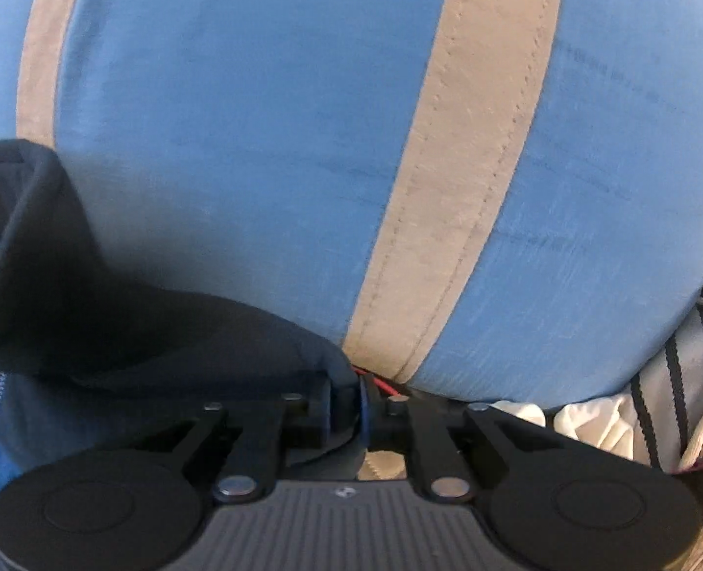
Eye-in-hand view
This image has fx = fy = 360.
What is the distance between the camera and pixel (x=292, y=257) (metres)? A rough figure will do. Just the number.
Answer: 0.15
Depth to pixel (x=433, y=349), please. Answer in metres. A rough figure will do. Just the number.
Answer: 0.17
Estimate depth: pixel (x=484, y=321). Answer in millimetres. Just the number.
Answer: 157
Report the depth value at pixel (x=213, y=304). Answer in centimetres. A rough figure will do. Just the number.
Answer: 16
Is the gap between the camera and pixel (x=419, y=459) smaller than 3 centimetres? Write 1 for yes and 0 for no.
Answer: 0
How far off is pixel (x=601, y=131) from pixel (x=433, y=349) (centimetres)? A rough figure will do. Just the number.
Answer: 12
